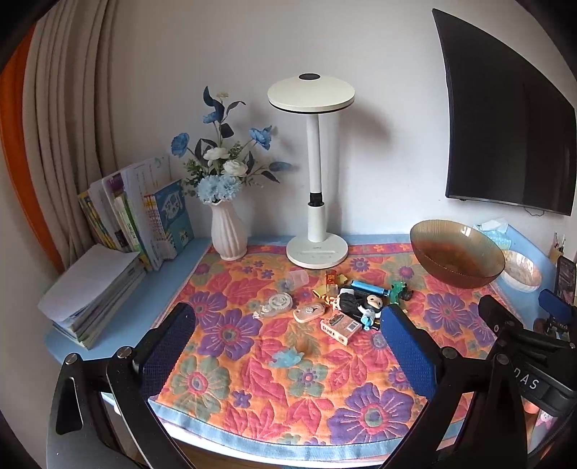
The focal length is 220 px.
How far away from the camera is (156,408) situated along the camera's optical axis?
0.210m

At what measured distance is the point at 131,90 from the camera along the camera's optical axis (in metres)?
0.477

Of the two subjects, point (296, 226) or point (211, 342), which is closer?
point (211, 342)

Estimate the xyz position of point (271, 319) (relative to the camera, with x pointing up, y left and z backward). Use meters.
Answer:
(-0.141, 0.026, -0.379)

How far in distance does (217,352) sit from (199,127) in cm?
56.9

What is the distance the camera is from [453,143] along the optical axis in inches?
15.42

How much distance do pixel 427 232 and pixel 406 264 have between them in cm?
12.8

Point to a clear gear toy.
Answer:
[275, 305]

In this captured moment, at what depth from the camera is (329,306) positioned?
0.393 metres

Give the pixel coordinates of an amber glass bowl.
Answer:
[457,253]

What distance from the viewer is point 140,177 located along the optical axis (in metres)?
0.478

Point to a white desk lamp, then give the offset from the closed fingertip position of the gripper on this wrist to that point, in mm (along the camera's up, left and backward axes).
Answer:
(317, 231), offset (60, -81, -434)

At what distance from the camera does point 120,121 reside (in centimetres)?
53.2

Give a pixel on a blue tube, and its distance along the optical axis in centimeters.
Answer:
(369,288), 39.8 centimeters

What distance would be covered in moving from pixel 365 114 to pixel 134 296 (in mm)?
758

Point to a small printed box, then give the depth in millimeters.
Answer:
(340, 327), 327 millimeters

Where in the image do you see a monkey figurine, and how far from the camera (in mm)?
[371,307], 344 mm

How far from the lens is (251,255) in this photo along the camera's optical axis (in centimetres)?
57.1

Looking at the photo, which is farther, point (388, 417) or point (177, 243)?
point (177, 243)

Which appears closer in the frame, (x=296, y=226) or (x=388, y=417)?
(x=388, y=417)

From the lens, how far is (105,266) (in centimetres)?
43.6

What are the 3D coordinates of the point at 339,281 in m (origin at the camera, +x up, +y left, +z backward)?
(-0.083, -0.110, -0.441)

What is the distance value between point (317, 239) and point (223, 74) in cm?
52.5
